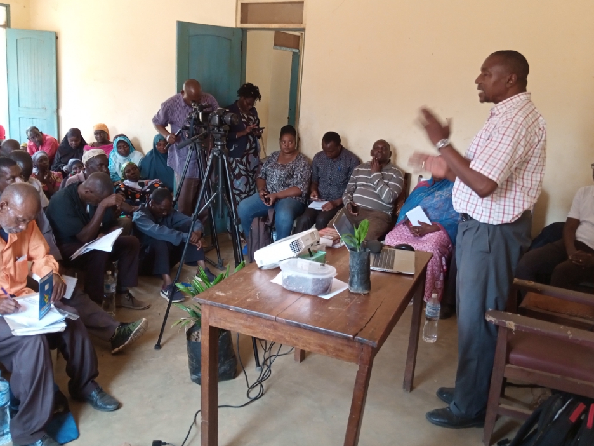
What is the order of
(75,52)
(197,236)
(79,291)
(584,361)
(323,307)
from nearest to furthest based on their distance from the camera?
(323,307), (584,361), (79,291), (197,236), (75,52)

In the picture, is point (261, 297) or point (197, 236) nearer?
point (261, 297)

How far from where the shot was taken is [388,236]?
12.1 ft

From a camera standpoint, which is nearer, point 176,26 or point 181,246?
point 181,246

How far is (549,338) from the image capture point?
2040mm

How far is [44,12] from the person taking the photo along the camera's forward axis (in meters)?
6.00

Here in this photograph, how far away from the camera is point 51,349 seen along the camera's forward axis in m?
2.12

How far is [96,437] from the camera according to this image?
197cm

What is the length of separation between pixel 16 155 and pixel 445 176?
2630 millimetres

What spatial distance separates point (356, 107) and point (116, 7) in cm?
304

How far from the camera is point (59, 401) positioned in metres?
2.08

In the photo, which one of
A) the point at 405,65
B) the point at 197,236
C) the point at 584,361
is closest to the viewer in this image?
the point at 584,361

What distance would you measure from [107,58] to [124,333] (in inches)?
160

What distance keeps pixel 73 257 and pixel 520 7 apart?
3501mm

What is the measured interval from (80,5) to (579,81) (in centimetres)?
524

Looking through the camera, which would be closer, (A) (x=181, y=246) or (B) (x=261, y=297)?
(B) (x=261, y=297)

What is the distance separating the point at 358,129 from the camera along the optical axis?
437 cm

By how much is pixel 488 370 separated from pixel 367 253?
90cm

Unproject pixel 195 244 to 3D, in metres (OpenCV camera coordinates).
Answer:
(-0.73, 0.15, 3.48)

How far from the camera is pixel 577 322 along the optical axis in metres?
2.35

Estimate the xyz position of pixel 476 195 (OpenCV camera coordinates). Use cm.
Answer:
(72, -11, 197)

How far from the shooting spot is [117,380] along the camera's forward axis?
238 centimetres

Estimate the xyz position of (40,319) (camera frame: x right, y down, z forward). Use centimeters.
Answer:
(-103, 39, 193)
